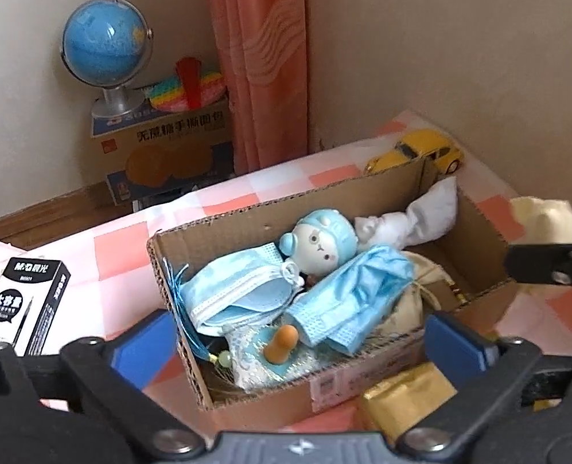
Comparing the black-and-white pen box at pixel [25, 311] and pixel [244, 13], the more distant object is pixel [244, 13].
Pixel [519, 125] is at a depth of 37.6 centimetres.
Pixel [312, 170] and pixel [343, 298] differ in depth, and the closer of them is pixel [343, 298].
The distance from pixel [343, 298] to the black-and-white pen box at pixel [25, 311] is 25.9 centimetres.
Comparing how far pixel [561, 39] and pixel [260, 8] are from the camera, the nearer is pixel [561, 39].
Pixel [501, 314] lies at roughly 28.3 centimetres from the camera.
